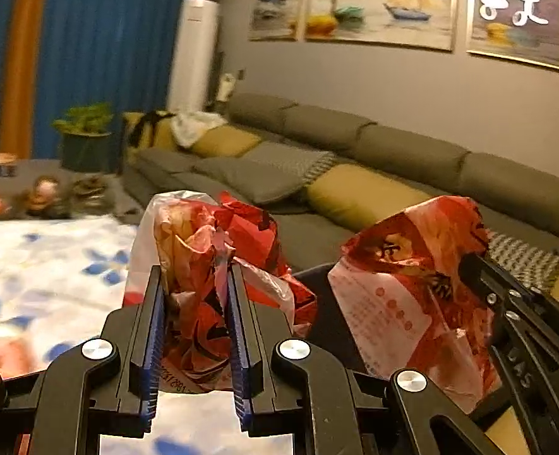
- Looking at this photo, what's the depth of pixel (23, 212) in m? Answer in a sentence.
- Its depth is about 1.09 metres.
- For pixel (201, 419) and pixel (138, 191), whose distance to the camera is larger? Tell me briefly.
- Probably pixel (138, 191).
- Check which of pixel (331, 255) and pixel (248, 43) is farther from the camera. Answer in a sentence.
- It's pixel (248, 43).
